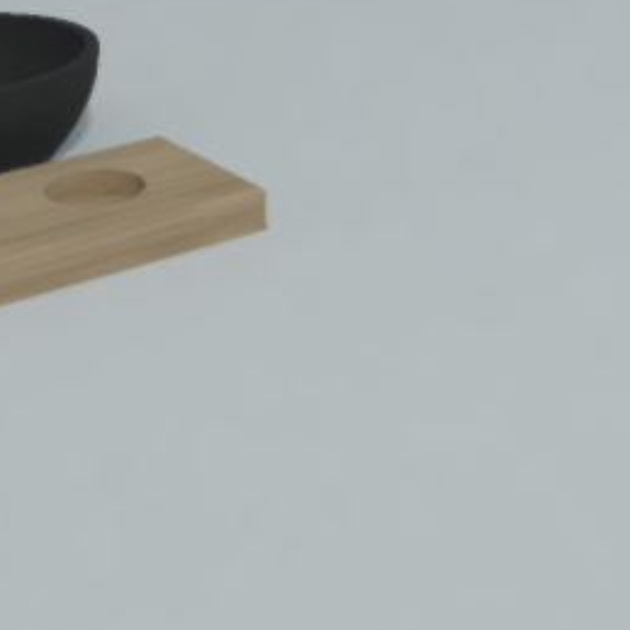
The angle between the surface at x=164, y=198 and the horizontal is 0 degrees.
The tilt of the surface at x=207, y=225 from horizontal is 90 degrees.
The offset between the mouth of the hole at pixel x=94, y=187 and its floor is 0.006 metres.
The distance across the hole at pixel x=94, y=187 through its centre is 0.021 metres.
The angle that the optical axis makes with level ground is 26 degrees.
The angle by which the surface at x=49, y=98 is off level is 79 degrees.
